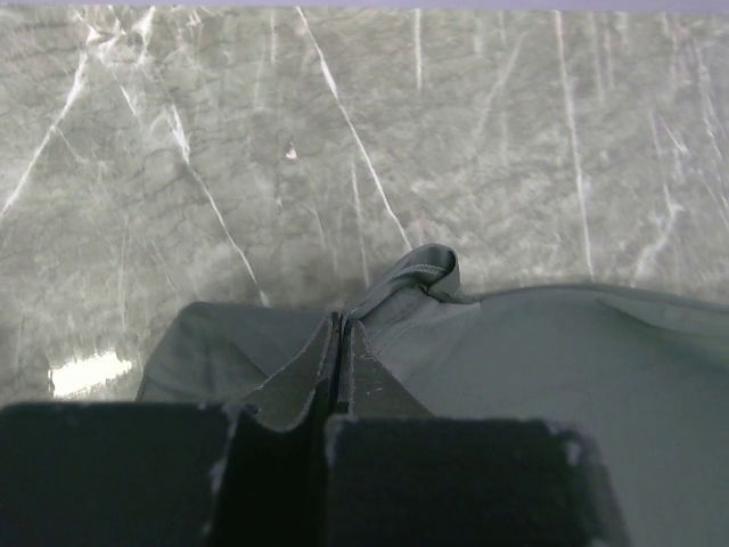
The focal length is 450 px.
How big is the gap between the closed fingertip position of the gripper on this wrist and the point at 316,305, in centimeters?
10.6

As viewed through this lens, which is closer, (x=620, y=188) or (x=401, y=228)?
(x=401, y=228)

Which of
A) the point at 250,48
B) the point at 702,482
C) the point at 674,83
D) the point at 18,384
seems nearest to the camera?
the point at 18,384

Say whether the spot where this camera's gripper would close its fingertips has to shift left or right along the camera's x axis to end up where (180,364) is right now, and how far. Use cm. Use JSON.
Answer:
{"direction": "left", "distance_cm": 8.7}

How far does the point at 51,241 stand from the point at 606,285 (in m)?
0.372

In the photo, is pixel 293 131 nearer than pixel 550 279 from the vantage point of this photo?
Yes

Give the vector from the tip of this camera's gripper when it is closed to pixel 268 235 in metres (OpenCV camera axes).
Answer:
(-0.047, -0.040, 0.099)

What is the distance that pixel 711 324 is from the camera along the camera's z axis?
1.237ft

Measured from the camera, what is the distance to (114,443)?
32mm

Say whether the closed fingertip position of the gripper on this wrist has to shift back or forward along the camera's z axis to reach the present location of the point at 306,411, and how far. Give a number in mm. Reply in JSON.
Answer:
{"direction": "back", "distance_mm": 74}

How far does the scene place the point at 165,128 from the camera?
23.3 centimetres

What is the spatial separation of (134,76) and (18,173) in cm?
7.5

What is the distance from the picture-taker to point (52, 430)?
0.033m

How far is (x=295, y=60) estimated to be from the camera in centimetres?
27.0

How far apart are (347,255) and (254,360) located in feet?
0.264

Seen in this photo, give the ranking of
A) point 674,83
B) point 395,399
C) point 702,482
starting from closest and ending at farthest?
point 395,399
point 702,482
point 674,83

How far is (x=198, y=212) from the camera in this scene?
0.769ft

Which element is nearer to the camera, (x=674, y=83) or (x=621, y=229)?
(x=621, y=229)

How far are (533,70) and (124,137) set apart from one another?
0.307 metres

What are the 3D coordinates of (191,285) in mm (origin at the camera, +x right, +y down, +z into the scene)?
(-87, 5, 228)

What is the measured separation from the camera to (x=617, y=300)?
0.351m

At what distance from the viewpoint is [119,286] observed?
0.701 ft

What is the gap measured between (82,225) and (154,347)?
0.221 feet

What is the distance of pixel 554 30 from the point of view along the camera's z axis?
377mm

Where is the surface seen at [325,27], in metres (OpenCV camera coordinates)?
(-0.024, -0.159, 0.283)

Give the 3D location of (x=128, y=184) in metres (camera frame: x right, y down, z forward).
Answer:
(-0.118, -0.046, 0.222)
